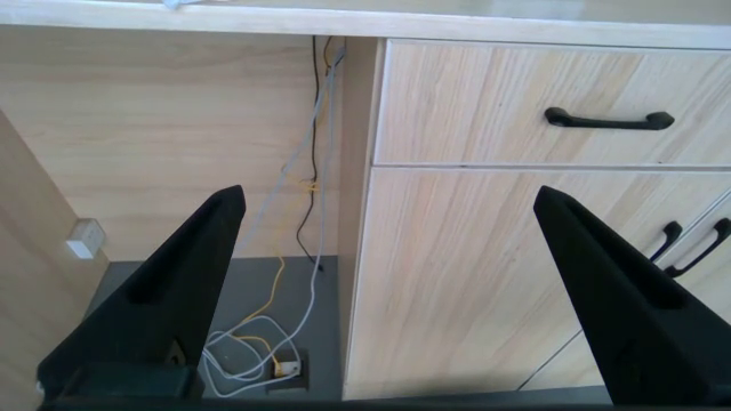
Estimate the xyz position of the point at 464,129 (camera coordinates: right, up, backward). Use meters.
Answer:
(0.095, 0.085, -0.350)

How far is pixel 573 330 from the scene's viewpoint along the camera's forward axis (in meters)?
0.711

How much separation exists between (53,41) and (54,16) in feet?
1.940

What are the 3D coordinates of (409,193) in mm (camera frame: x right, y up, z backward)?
(52, 29, -417)

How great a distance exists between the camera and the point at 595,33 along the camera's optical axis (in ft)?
0.928

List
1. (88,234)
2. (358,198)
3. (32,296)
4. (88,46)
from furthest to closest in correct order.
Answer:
(88,234)
(32,296)
(88,46)
(358,198)

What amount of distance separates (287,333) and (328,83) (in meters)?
0.680

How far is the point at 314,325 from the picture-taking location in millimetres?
1072

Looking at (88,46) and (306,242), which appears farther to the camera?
(306,242)

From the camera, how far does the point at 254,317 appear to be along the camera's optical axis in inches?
42.08

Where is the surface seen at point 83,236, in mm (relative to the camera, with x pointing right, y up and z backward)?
(-737, -41, -988)

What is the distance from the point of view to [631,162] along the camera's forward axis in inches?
15.46

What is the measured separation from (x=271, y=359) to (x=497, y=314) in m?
0.629

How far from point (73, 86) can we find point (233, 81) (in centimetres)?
32.8

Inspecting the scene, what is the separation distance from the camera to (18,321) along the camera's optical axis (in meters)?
0.845

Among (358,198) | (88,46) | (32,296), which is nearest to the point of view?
(358,198)

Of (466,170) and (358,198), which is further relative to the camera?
(358,198)

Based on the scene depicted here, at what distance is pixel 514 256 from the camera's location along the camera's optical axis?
0.523 metres

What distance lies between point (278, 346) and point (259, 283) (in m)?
0.202

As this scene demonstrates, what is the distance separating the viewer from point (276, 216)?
3.489ft

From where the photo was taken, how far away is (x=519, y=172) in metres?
0.395

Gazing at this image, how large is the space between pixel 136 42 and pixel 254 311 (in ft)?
2.363
